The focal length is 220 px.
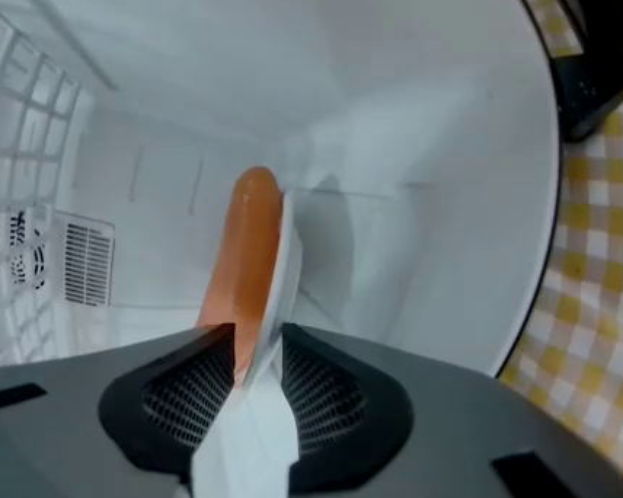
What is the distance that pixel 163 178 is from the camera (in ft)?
0.469

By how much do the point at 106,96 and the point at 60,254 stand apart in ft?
0.476

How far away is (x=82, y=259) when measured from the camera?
127 millimetres

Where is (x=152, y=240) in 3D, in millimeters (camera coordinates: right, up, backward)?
(-132, 4, -153)

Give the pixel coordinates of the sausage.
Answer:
(243, 249)

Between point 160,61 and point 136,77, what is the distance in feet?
0.108

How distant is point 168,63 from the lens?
0.077 meters

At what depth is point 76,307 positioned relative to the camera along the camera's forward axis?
5.24 inches

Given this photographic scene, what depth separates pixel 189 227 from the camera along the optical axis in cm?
16.4

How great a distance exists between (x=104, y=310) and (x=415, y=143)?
26.5cm

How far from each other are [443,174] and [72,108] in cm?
24.1

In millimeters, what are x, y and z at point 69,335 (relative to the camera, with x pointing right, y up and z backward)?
(-235, -101, -133)

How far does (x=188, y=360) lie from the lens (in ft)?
0.218

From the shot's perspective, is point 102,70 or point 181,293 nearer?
point 102,70

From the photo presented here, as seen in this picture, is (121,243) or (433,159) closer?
(433,159)

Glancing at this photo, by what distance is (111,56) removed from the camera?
61 mm

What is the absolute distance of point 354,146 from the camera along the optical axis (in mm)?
112

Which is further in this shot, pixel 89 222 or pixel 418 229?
pixel 89 222
